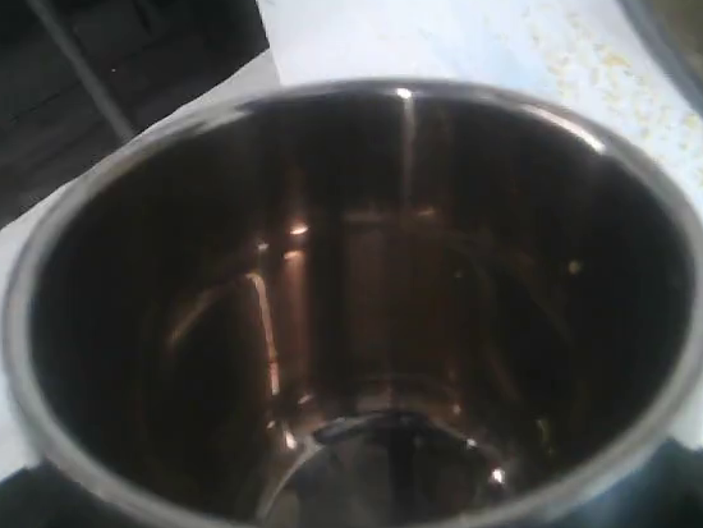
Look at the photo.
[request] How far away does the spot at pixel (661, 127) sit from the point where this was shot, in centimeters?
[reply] The depth is 23.5 cm.
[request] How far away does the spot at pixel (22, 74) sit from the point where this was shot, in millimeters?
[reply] Close to 1793 mm.
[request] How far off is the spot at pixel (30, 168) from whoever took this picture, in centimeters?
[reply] Roughly 174.9 cm from the viewpoint.
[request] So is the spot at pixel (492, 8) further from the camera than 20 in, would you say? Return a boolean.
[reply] false
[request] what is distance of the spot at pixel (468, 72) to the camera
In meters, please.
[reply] 0.335 m from the camera.
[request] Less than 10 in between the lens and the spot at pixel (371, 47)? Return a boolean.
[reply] false
